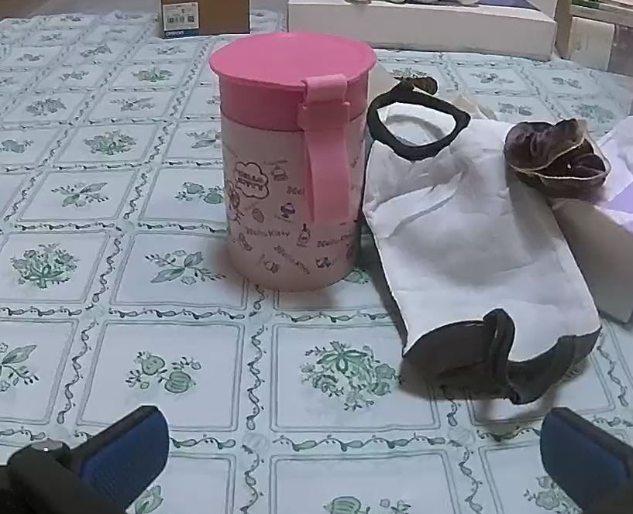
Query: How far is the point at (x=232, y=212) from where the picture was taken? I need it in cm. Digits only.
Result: 34.8
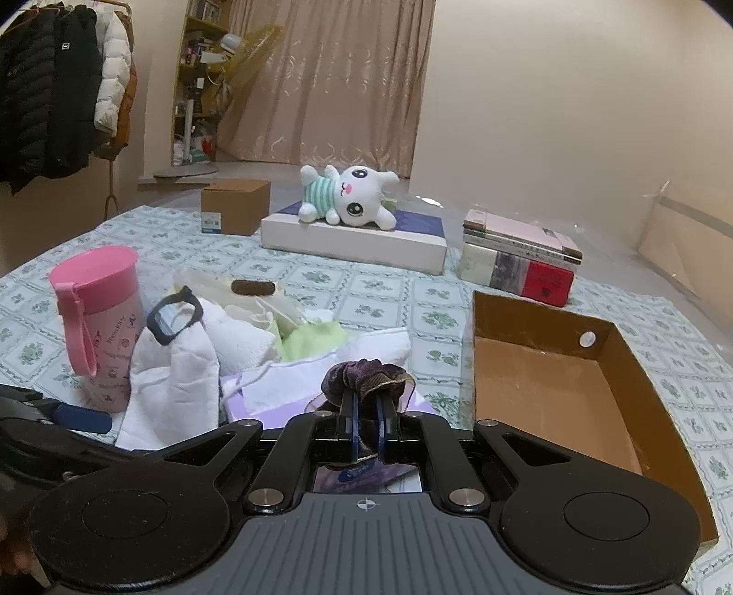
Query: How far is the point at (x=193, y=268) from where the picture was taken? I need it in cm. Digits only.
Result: 54.1
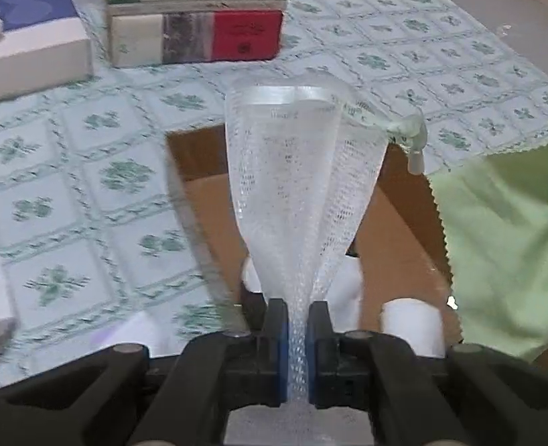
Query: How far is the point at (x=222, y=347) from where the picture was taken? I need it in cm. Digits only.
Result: 10.1
